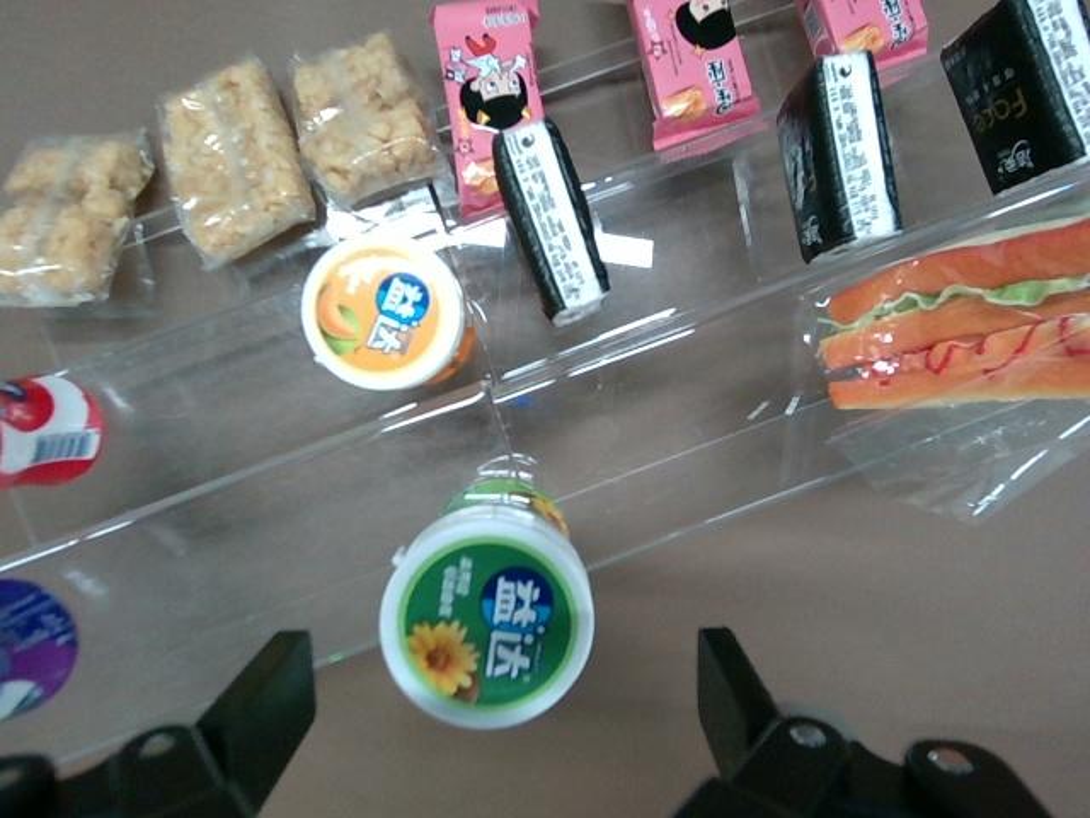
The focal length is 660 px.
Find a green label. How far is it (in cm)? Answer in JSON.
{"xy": [486, 621], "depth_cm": 16.5}
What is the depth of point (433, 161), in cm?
34.2
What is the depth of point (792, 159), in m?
0.288
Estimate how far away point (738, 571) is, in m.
0.402
